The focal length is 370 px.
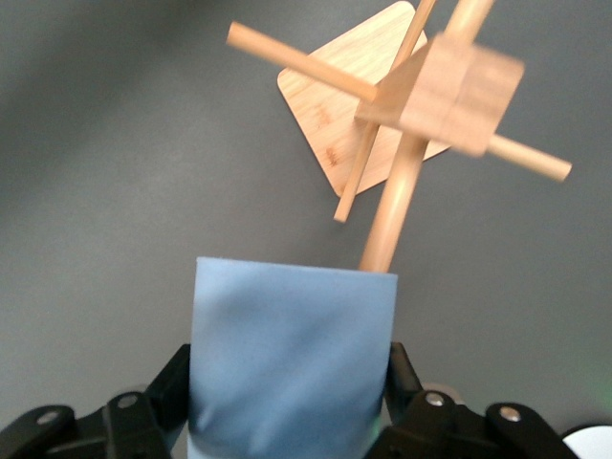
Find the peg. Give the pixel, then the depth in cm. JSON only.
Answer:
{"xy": [392, 215], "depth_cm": 13.8}

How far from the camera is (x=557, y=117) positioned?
409 mm

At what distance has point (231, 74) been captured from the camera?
16.45 inches

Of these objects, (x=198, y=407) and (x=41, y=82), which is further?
(x=41, y=82)

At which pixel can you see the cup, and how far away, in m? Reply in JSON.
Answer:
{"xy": [292, 360], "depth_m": 0.119}

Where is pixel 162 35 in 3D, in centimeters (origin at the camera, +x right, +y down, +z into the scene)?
(-16.4, -21.8, 41.1)

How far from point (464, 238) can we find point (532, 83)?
0.187 m

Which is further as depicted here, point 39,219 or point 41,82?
point 39,219

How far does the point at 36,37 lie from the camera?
1.376 ft

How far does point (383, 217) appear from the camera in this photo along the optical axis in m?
0.139

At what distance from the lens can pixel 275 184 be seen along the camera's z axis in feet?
1.480

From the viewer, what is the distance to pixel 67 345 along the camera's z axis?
54.0 cm

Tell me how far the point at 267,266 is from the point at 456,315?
43.7cm

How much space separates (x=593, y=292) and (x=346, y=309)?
1.624 ft

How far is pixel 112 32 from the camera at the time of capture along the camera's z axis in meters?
0.412

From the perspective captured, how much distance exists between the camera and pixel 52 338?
0.537 metres

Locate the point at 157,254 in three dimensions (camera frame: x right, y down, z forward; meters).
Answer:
(-0.200, 0.032, 0.488)

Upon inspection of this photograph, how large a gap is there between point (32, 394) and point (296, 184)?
531 millimetres
